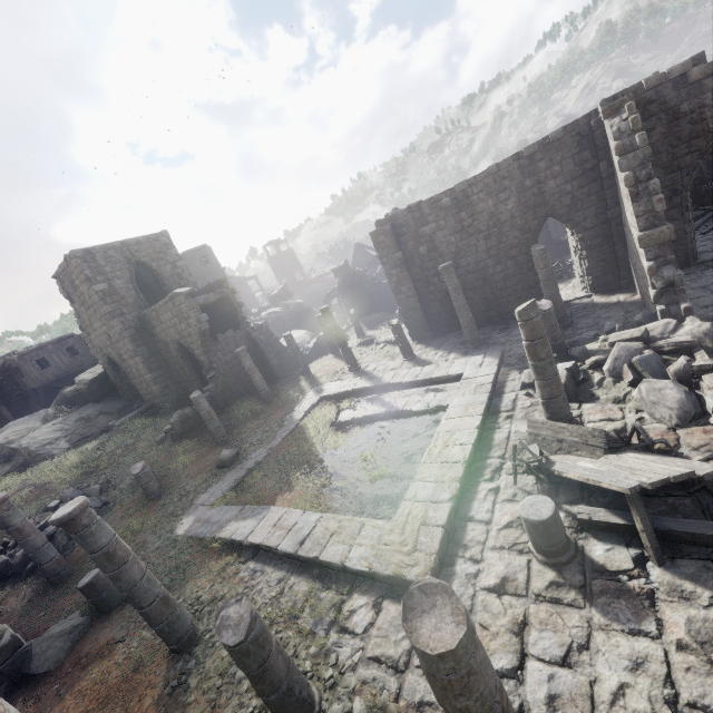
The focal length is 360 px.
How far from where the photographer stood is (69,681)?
300 inches

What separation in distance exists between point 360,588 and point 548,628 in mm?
3395

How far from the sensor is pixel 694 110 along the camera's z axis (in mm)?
12000

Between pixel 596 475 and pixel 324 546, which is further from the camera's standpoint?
pixel 324 546

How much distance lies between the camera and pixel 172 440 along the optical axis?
17.1 m

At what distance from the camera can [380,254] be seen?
19.0 meters

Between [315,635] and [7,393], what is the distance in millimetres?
41093

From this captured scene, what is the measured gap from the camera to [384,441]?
12.4 meters

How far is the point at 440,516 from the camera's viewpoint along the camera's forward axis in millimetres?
7602

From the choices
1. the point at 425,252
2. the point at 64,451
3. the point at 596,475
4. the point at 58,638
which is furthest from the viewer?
the point at 64,451

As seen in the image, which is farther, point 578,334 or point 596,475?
point 578,334

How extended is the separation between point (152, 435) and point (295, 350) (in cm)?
874

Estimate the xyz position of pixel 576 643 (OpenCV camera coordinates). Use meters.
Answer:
(3.04, 3.96, 4.92)

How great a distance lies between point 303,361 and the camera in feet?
71.3

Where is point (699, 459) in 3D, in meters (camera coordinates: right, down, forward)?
(5.66, 1.70, 5.89)

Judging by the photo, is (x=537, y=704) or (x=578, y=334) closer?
(x=537, y=704)

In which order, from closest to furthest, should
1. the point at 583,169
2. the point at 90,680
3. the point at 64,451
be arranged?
the point at 90,680 < the point at 583,169 < the point at 64,451

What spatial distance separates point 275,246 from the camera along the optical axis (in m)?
60.0

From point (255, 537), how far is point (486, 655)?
7.87 meters

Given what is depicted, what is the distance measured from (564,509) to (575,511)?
7.5 inches

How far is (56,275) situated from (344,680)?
1054 inches

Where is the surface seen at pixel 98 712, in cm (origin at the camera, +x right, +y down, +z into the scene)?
(-485, 670, 671)

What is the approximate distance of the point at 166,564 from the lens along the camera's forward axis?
10328 millimetres
